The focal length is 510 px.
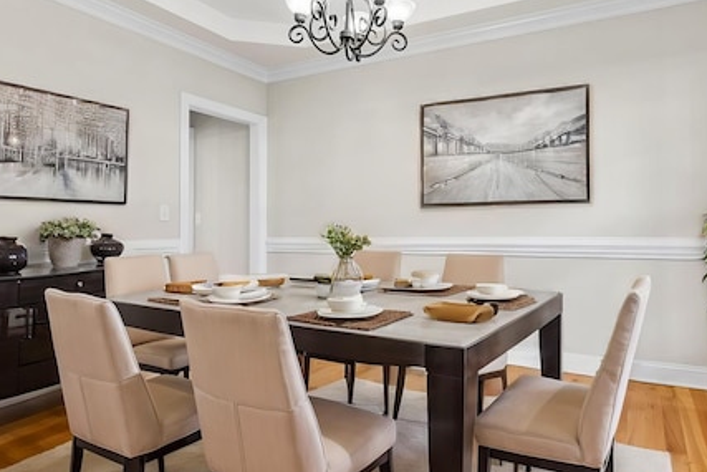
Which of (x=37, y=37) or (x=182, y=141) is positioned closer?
(x=37, y=37)

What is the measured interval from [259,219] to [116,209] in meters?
1.51

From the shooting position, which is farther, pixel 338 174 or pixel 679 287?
pixel 338 174

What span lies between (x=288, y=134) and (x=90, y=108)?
5.96 ft

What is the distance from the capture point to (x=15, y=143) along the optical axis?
10.8 feet

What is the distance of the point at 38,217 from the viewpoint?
3.42 m

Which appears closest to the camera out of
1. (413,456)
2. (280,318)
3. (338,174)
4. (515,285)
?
(280,318)

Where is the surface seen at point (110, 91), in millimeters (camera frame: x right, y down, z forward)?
(-1730, -1041, 3807)

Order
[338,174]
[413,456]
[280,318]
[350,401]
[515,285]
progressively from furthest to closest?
[338,174] > [515,285] > [350,401] > [413,456] > [280,318]

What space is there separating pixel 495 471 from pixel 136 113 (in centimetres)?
346

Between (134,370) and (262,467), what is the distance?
0.53 meters

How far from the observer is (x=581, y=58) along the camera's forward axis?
11.5 ft

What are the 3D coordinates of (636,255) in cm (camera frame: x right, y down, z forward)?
(193, 13, 334)

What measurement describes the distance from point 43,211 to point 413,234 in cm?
261

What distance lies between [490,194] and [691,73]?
5.09 feet

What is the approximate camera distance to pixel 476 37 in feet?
12.9

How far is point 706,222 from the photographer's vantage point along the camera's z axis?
10.2ft

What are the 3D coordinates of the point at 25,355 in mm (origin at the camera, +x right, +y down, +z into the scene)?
(-1750, 635, 2956)

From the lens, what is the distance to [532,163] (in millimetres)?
3700

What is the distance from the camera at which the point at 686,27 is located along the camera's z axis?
124 inches

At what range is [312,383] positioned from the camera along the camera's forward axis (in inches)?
140

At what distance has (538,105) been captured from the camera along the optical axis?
3665 millimetres
